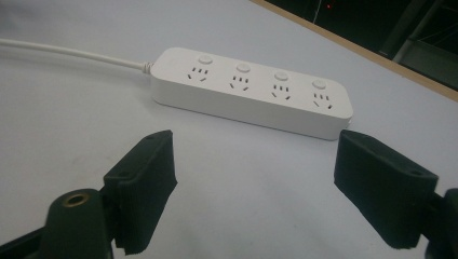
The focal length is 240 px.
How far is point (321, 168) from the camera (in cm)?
20.6
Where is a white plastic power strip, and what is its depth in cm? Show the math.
Position in the image: (205, 83)
Edge pixels: (150, 71), (351, 114)
Span in the image = sqrt((351 - 150)**2 + (114 - 71)**2) = 206 px
Physical span ~ 19.0 cm
Depth = focal length * physical span / span in the image = 240 * 19.0 / 206 = 22.1 cm
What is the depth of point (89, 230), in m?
0.051
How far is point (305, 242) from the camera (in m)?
0.159
